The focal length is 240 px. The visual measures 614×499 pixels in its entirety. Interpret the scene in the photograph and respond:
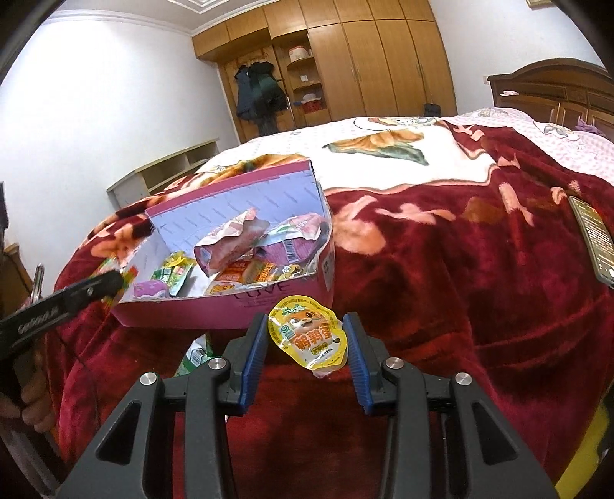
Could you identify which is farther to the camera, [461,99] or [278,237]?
[461,99]

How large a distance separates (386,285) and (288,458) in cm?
15.7

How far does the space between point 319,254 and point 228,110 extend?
370.4 centimetres

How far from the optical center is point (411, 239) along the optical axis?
21.8cm

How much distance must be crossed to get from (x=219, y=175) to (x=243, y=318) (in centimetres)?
61.5

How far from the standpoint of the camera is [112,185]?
1.17 metres

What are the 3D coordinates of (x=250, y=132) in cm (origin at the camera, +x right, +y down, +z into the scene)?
(-86.4, -190.4, 315.4)

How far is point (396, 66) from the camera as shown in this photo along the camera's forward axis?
1917 millimetres

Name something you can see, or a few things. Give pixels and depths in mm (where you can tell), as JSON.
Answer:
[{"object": "phone", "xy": [593, 238]}, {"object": "green packet", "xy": [196, 353], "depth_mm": 164}, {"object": "pink box", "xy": [217, 312], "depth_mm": 184}, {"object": "red blanket", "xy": [441, 269], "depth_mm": 178}, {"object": "yellow-lidded jelly cup", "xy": [309, 338], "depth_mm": 110}]

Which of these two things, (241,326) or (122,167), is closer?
(241,326)

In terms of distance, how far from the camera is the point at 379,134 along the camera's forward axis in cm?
64.6

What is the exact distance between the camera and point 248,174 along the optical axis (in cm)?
27.7

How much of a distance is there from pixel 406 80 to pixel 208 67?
2671 mm

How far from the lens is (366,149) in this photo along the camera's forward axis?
597 mm

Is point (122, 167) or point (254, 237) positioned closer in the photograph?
point (254, 237)

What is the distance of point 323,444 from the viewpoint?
10.7cm

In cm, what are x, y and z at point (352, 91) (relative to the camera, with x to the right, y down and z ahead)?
(52.1, -192.9, 220.7)

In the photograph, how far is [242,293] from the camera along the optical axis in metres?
0.17
